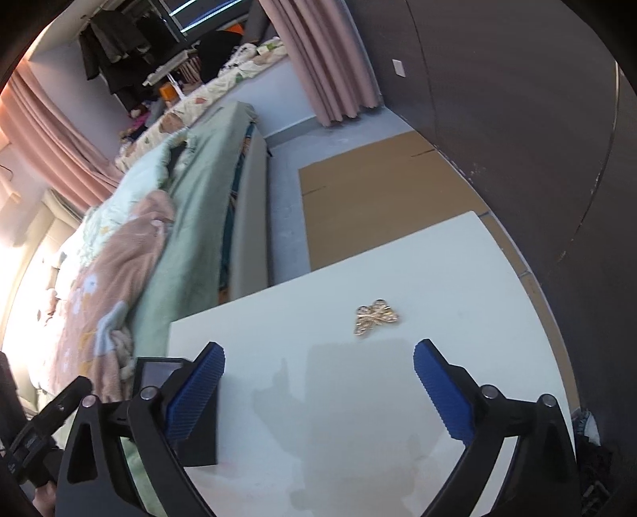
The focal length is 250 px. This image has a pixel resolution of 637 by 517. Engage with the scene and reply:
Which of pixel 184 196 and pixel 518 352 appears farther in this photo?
pixel 184 196

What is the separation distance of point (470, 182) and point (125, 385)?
1186 mm

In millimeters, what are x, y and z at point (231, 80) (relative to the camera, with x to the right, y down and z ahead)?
(-536, -1184, 1087)

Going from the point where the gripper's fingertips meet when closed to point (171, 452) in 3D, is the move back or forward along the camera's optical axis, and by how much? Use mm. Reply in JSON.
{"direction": "back", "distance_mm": 87}

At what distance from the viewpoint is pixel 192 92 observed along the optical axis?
1130 millimetres

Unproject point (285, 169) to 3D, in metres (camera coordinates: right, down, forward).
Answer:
(-0.187, -0.590, 1.310)

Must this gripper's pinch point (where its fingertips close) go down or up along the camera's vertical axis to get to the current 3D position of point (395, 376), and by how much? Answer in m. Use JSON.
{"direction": "down", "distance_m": 0.053}

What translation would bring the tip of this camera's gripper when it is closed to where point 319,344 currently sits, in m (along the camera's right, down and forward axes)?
(0.000, 0.034, 0.102)

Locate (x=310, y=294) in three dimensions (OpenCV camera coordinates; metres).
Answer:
(-0.009, 0.024, 0.264)

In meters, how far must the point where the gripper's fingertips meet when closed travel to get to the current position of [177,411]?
0.083

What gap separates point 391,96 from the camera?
3.737 ft

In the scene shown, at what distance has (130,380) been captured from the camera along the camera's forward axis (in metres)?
0.305

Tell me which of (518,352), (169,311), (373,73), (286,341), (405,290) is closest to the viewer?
(518,352)

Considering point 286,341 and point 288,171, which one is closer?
point 286,341

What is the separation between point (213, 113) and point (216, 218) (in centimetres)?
115.5

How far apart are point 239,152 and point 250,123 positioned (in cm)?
46.8

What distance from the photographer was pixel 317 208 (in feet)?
3.358

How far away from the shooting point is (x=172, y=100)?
1157 mm

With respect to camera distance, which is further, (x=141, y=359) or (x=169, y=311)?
(x=169, y=311)

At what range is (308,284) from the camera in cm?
27.2

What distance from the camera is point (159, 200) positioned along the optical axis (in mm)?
526

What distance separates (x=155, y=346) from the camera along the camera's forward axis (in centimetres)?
32.5

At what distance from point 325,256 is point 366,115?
44.61 inches

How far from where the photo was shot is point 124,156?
1.285 metres

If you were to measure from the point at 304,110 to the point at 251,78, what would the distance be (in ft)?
1.384

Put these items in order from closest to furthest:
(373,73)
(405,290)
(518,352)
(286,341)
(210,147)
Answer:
(518,352) → (405,290) → (286,341) → (210,147) → (373,73)

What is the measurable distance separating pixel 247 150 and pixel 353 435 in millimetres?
1166
